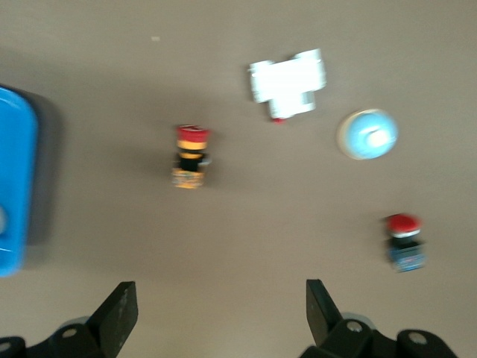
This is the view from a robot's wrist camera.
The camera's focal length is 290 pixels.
If we only count the gripper's forward direction, how far is the red-capped blue button at x=404, y=242 from the fingertips? [cm]
Around 23.1 centimeters.
gripper has to go left to reach the red-capped blue button at x=404, y=242? True or false?
False.
